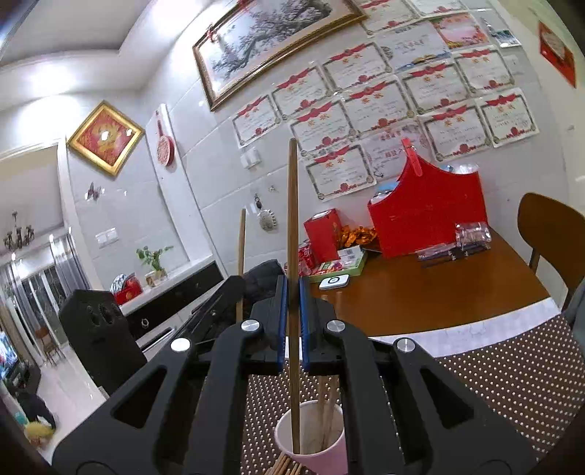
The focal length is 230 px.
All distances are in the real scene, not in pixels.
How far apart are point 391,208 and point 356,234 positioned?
0.223m

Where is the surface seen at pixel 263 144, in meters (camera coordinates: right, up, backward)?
(-0.151, 0.400, -1.064)

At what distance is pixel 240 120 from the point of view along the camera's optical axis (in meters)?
1.080

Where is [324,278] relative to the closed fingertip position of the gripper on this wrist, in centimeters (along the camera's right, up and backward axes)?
(10.9, -15.2, -65.5)

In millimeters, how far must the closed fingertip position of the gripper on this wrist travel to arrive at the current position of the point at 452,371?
323

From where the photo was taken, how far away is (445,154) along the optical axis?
70.2cm

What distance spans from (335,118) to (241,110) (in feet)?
1.685

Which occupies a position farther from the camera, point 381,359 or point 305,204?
point 305,204

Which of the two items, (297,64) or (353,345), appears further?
(297,64)

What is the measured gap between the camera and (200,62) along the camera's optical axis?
104.4cm

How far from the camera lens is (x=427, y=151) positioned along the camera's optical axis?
0.734 metres

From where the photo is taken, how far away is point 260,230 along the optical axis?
4.042ft

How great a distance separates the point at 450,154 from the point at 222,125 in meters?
1.139

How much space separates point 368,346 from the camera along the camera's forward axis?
0.202 ft

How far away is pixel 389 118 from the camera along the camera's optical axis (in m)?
0.764

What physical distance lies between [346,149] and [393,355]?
92.5 centimetres

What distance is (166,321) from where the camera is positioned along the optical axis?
104.5 centimetres

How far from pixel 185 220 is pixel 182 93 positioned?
90.8 centimetres

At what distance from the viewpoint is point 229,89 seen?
1029 millimetres

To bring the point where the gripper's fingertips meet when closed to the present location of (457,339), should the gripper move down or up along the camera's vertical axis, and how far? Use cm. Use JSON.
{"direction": "down", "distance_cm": 16.3}

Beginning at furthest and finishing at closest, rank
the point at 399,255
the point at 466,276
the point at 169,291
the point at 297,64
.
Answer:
the point at 169,291
the point at 297,64
the point at 399,255
the point at 466,276

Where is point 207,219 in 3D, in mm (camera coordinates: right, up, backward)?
(-573, 39, -1424)

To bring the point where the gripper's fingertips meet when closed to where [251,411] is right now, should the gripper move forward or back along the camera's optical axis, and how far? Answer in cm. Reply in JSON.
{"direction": "forward", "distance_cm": 18.0}

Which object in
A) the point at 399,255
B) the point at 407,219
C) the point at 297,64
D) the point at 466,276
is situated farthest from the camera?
the point at 297,64

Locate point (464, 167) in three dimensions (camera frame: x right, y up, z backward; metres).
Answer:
(0.558, 0.190, -0.564)

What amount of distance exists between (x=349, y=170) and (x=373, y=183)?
11.4 cm

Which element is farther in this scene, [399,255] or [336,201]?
[336,201]
